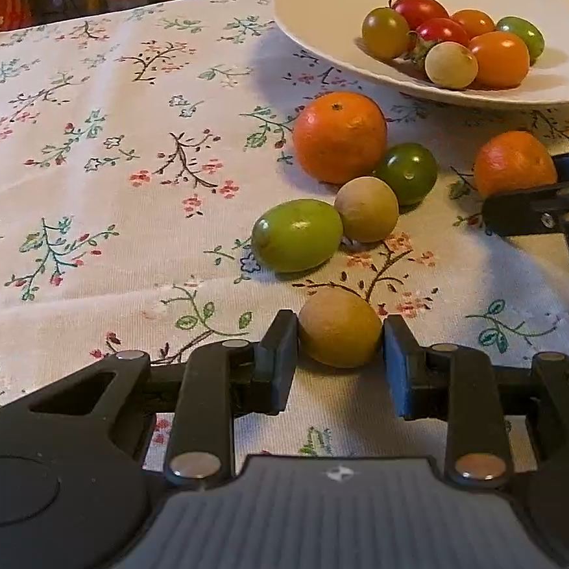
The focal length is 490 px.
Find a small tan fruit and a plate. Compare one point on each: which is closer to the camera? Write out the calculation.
Small tan fruit: at (339, 328), depth ≈ 14.4 cm
Plate: at (328, 30), depth ≈ 27.5 cm
Depths: 14.4 < 27.5
Answer: small tan fruit
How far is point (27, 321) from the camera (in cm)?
16.4
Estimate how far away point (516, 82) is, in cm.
25.2
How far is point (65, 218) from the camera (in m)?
0.20
